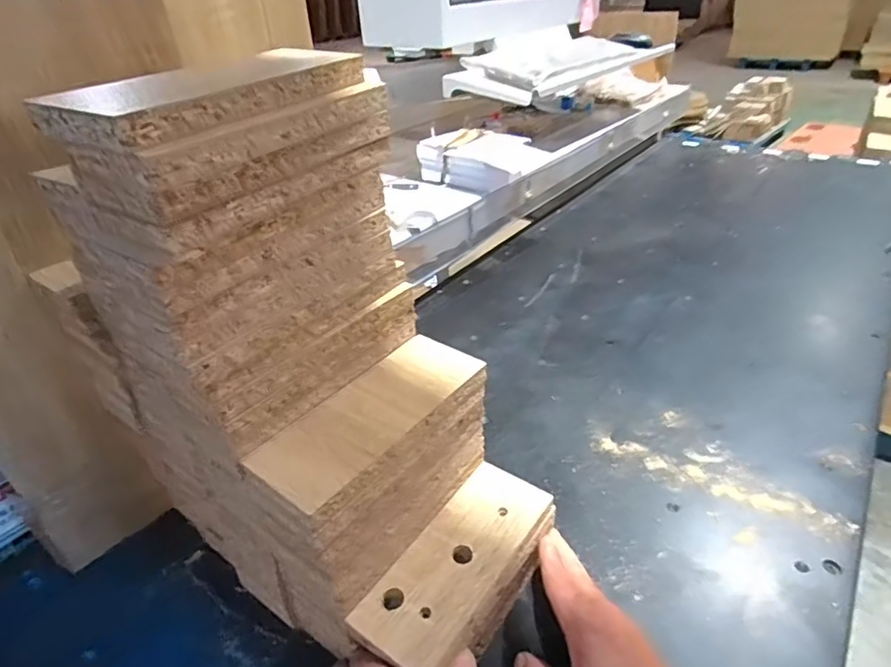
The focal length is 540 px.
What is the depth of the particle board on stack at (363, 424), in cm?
35.8
